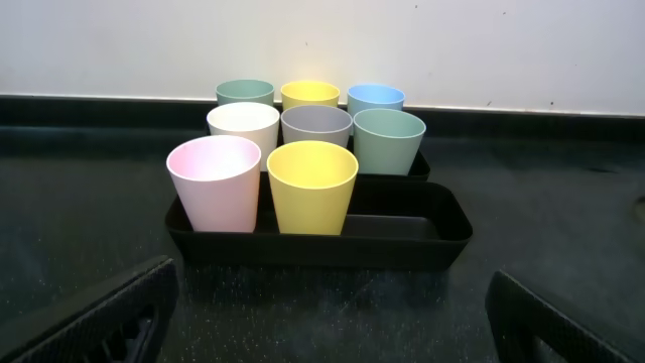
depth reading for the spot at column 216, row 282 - 27.2 centimeters
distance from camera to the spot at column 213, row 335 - 23.3 centimeters
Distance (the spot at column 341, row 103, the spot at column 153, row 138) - 28.0 centimeters
